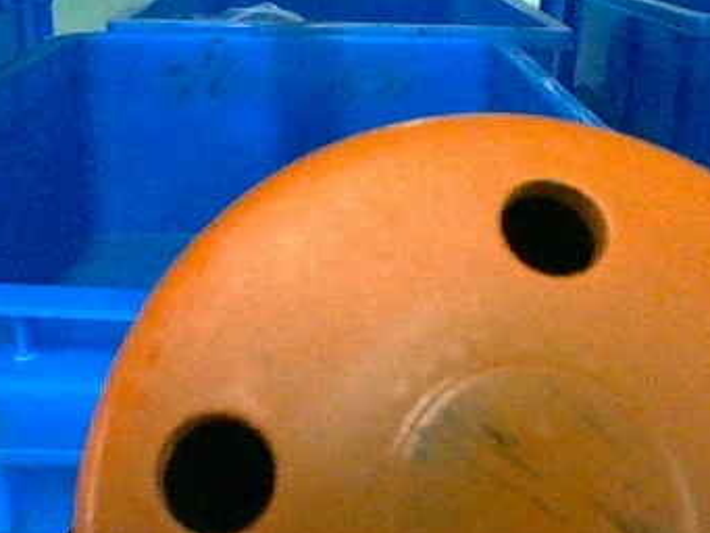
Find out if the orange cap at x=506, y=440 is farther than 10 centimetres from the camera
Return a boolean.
false
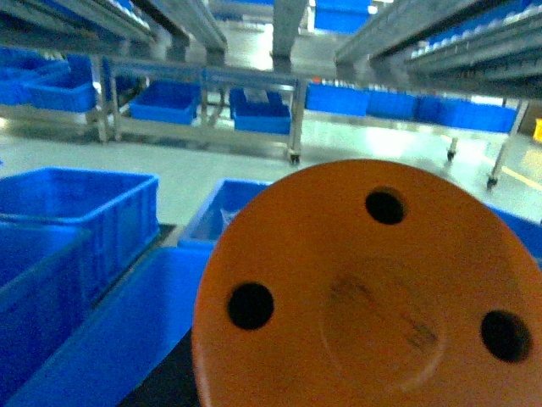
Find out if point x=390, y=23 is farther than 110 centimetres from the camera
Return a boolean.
false
